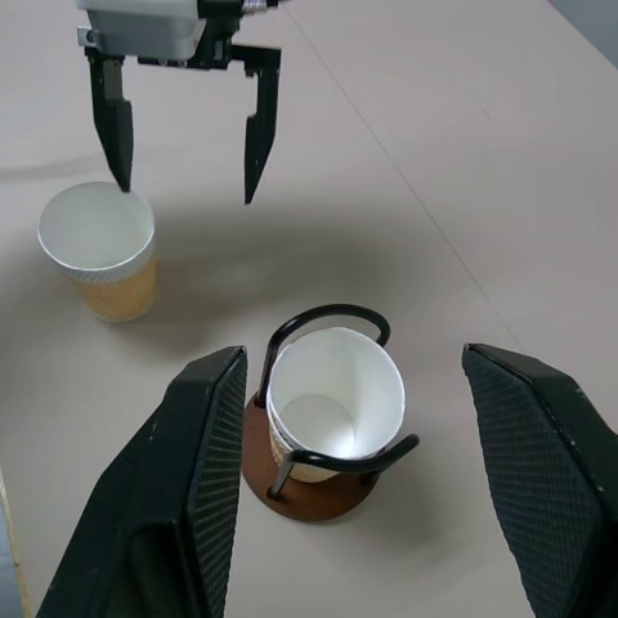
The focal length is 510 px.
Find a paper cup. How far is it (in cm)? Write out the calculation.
Pixel: (95, 231)
Edges: (97, 183), (97, 316)
Size in pixels = 316 - 183 = 133 px
Physical size: about 9.3 cm
Depth = focal length * physical size / size in pixels = 510 * 9.3 / 133 = 35.7 cm
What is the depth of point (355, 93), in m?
0.53
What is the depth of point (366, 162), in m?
0.49
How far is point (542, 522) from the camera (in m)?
0.07
